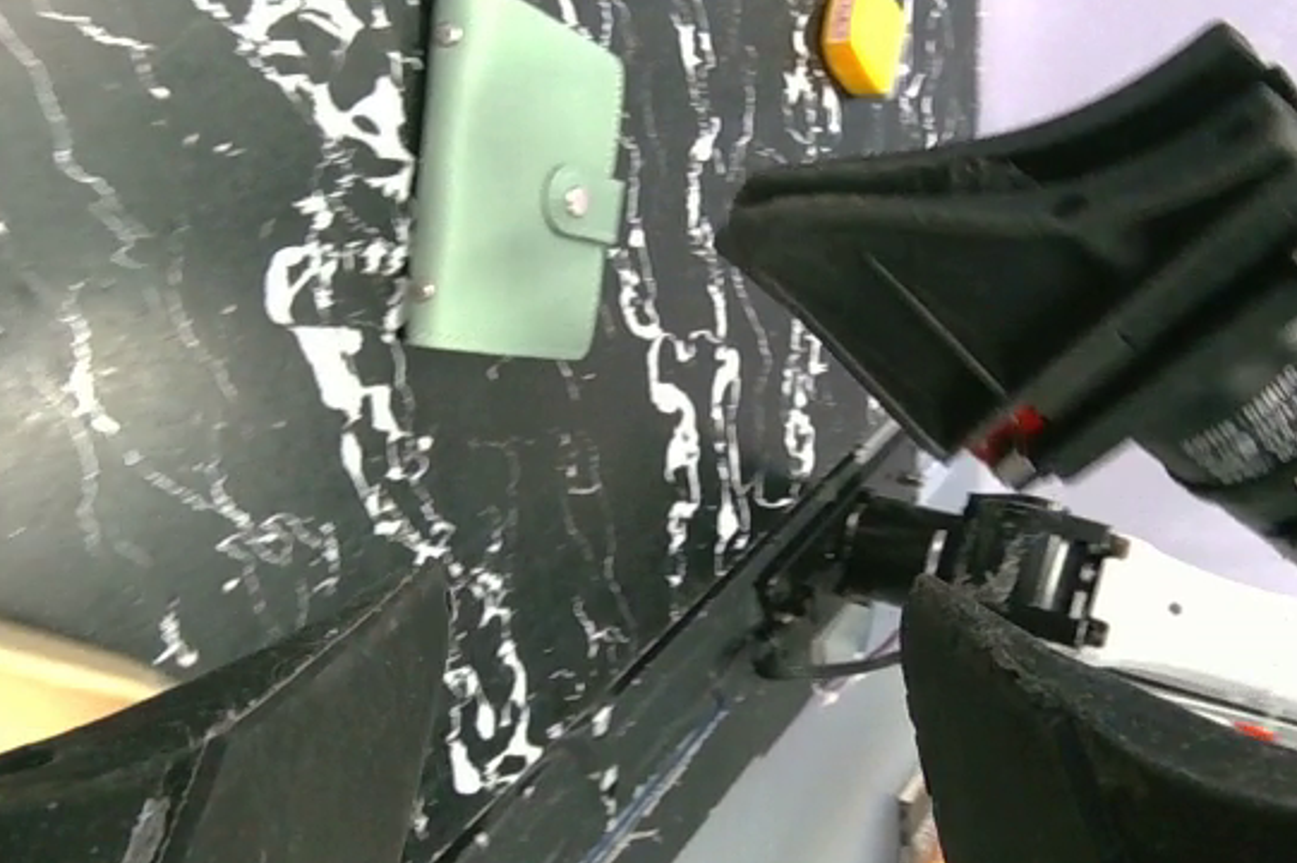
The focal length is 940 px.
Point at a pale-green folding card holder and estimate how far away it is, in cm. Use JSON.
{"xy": [519, 195], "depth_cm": 28.9}
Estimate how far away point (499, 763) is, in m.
0.35
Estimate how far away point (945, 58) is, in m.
0.58
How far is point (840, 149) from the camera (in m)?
0.49
